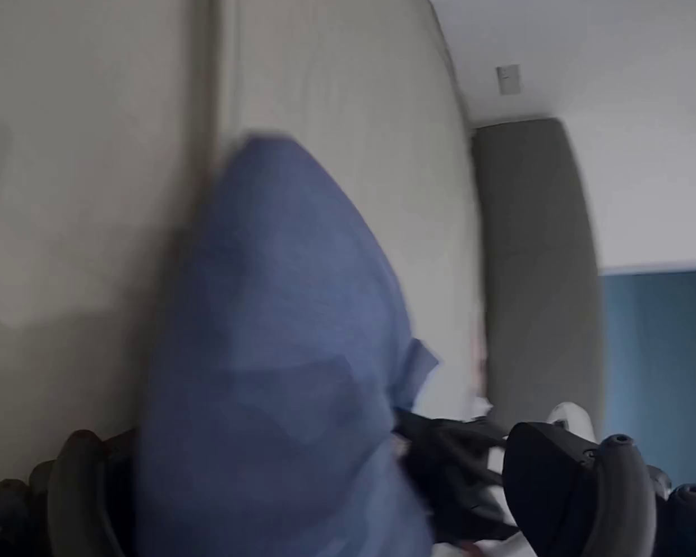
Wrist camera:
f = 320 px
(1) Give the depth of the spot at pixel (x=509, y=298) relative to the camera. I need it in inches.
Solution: 44.0 in
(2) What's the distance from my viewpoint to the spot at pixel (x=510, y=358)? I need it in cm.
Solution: 104.3 cm
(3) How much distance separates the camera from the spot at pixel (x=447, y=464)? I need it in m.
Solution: 0.173 m
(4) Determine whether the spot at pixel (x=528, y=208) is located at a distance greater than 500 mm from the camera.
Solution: yep
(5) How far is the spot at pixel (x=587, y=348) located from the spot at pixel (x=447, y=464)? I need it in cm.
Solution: 111.0 cm
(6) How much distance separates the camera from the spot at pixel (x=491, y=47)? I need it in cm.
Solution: 105.1 cm
